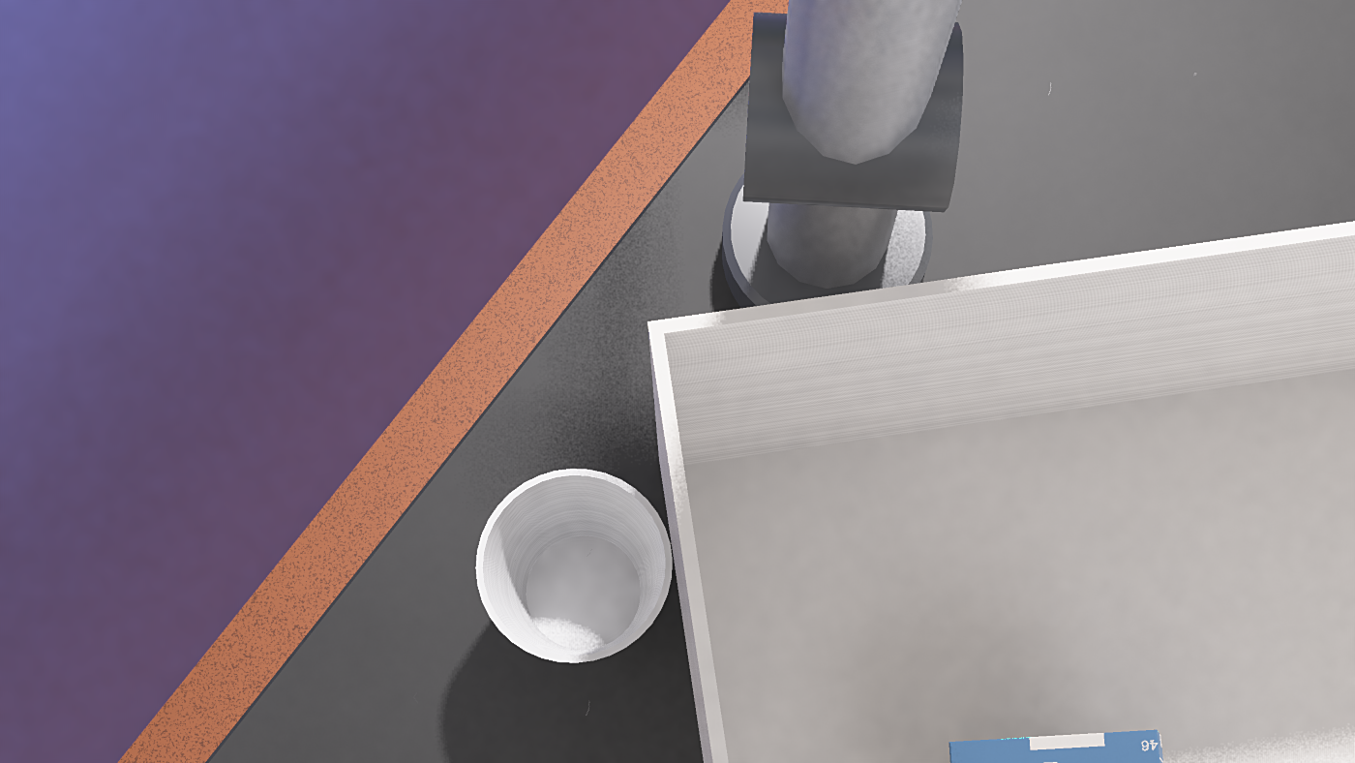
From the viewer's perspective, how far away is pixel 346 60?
3.735ft

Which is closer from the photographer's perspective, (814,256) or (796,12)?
(796,12)

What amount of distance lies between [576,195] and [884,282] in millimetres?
809

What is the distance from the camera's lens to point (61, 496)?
1.17 metres

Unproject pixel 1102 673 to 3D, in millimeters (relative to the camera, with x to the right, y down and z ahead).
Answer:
(199, 137, 906)

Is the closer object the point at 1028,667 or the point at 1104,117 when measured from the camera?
the point at 1028,667

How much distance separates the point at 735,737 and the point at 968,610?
0.13 meters

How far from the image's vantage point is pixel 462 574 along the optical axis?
0.93m

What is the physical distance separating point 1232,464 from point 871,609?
18.9cm

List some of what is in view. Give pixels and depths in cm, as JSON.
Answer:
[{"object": "cup", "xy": [574, 565], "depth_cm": 92.2}]

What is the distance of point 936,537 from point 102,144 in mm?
452

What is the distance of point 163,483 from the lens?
1.29 meters

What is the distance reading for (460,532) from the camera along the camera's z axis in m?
0.93

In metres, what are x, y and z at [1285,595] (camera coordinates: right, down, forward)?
(0.288, 0.101, 0.916)

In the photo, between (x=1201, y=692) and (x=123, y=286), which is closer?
(x=1201, y=692)

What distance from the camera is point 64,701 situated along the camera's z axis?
1.38 m

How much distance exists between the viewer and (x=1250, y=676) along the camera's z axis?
0.91 m

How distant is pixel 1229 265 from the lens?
0.75 metres
